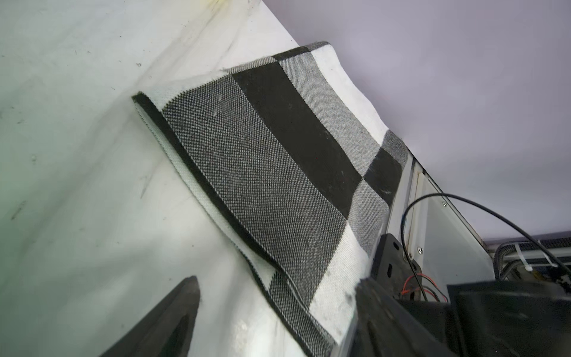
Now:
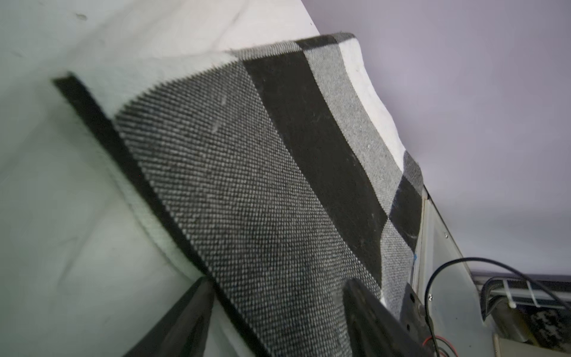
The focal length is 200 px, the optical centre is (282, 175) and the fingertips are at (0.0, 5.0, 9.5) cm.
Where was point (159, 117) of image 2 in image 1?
[184, 109]
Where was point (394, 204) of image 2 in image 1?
[370, 169]
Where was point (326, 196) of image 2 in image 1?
[300, 158]
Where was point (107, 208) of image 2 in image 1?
[159, 161]
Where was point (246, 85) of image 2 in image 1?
[234, 88]
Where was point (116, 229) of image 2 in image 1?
[164, 173]
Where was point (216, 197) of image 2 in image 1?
[219, 154]
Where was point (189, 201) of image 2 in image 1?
[203, 154]
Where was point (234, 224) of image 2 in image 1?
[231, 170]
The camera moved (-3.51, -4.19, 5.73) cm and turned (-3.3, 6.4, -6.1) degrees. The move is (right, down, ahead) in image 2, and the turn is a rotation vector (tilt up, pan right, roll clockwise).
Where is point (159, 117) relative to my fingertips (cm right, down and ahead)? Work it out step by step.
In image 1: (184, 109)
Lens distortion: small, but non-square pixels can throw off triangulation
Depth by eye ~ 8.7 cm
Right of the camera = (x - centre x) * depth / focal length = (159 - 282) * 8.7 / 200 = -5.4 cm
Down from the camera = (y - centre y) * depth / focal length = (117 - 175) * 8.7 / 200 = -2.5 cm
Offset = (right, down, depth) - fingertips = (-5.4, -2.5, 8.7) - (0.0, 5.0, 9.5) = (-5.4, -7.5, -0.8) cm
Is that point where the fingertips would close? no
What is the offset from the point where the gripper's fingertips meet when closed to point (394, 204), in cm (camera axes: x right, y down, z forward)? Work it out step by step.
In image 1: (370, 169)
Lens distortion: small
Corrected for the turn = (370, 169) rotated by (3.3, -6.4, 6.1) degrees = (345, 166)
Disparity in x = 345 - 394 = -49 px
Pixels from centre = 345 - 282 = 63 px
Depth = (focal length * move right - pixels from centre * move ahead) / disparity = (200 * (-3.51) - 63 * 5.73) / (-49) = (-702 - 360.99) / (-49) = -1062.99 / (-49) = 21.7 cm
Right of the camera ~ 12.2 cm
Down from the camera ~ 2.9 cm
Offset = (right, down, depth) - fingertips = (12.2, 2.9, 21.7) - (0.0, 5.0, 9.5) = (12.2, -2.1, 12.2) cm
Is that point where the fingertips would close? no
